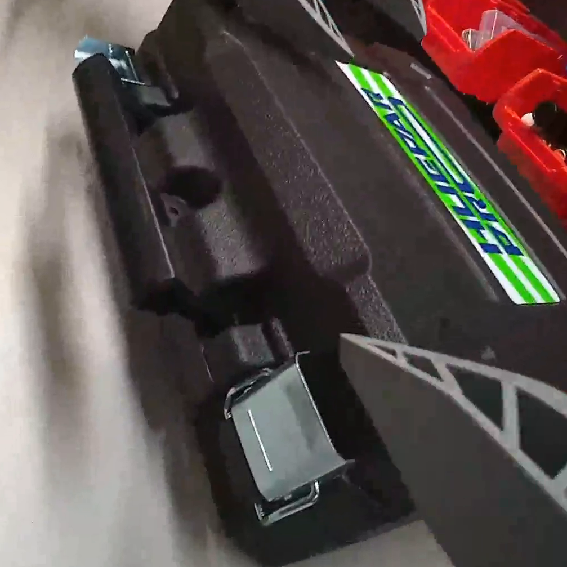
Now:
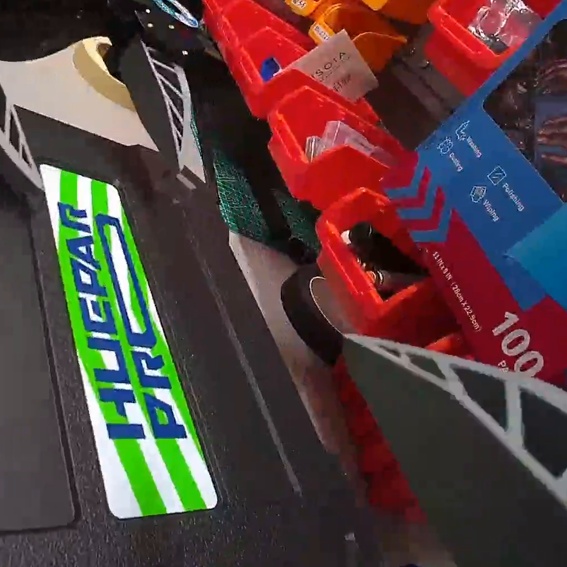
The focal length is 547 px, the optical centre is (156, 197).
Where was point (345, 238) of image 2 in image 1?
[527, 120]
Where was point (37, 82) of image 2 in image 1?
hidden
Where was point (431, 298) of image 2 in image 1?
out of view
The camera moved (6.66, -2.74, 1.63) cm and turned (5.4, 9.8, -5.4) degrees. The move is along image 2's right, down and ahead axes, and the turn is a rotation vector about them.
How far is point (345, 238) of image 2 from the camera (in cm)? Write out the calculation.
In image 1: (527, 120)
Lens distortion: too large to triangulate
Depth ≈ 42.0 cm
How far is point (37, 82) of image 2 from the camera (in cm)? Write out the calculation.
In image 1: hidden, so can't triangulate
Depth ≈ 54.8 cm
